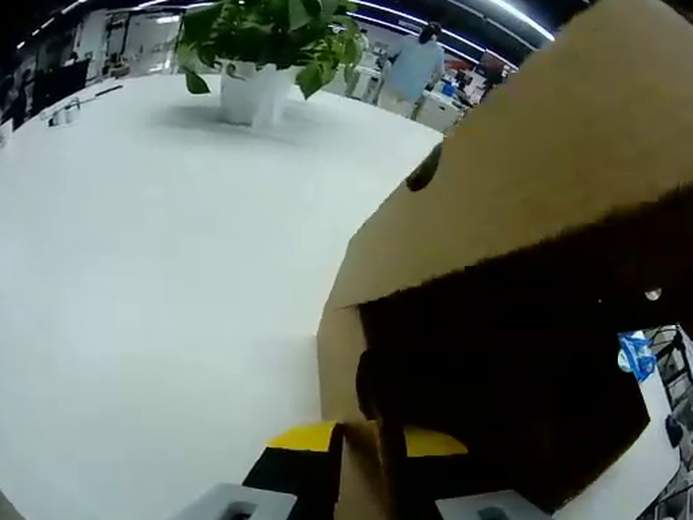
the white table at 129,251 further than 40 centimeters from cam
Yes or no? No
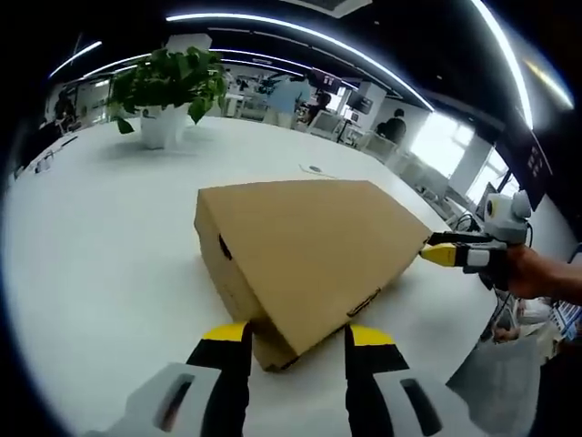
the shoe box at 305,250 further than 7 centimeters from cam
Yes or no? Yes
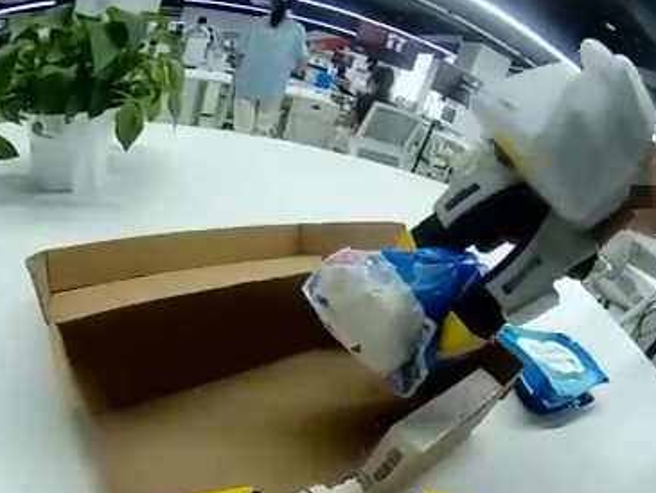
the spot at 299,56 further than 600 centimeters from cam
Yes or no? No
